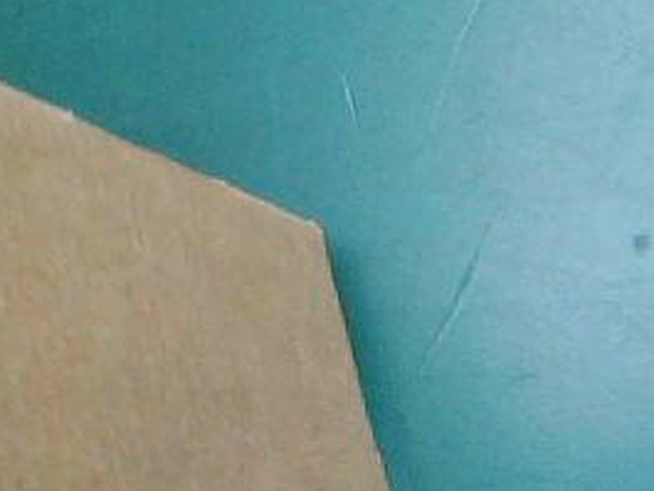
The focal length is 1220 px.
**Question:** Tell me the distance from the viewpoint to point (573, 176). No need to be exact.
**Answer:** ~11 inches

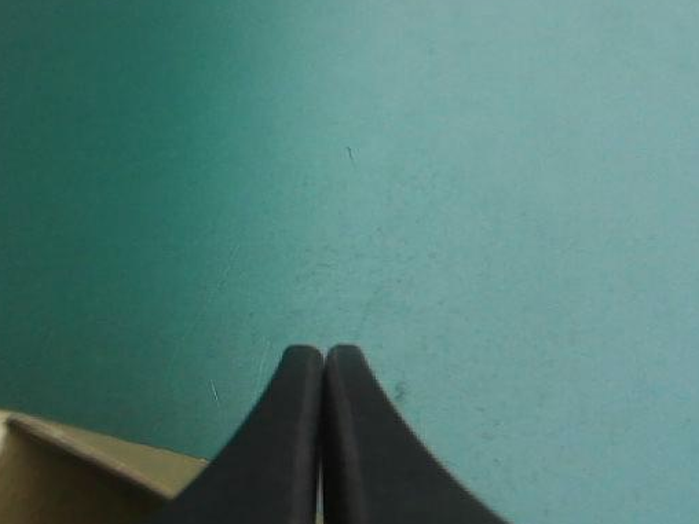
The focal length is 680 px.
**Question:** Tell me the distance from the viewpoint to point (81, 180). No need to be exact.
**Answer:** ~16 inches

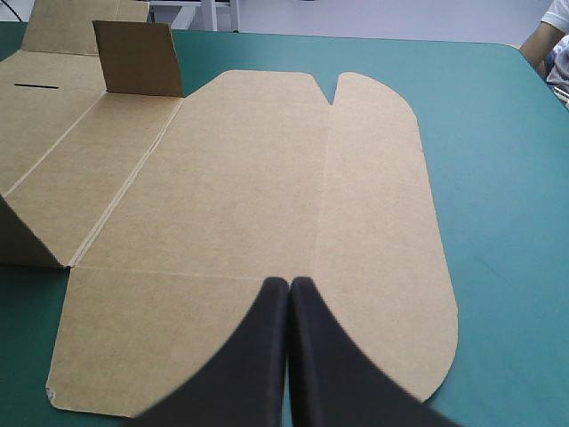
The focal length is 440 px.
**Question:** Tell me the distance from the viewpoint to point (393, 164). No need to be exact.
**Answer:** ~18 inches

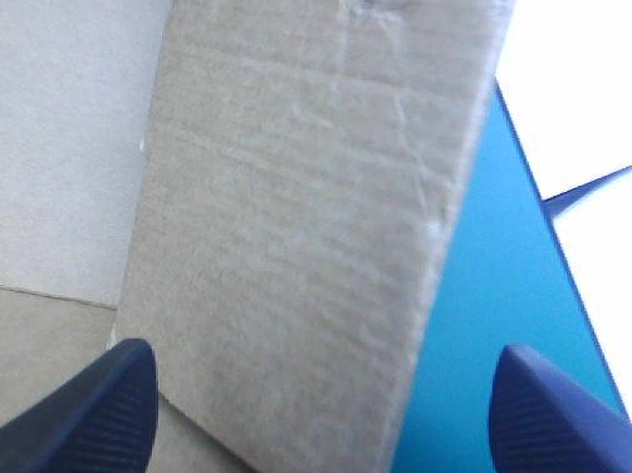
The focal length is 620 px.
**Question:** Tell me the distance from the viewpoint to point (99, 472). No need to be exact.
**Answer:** ~4 inches

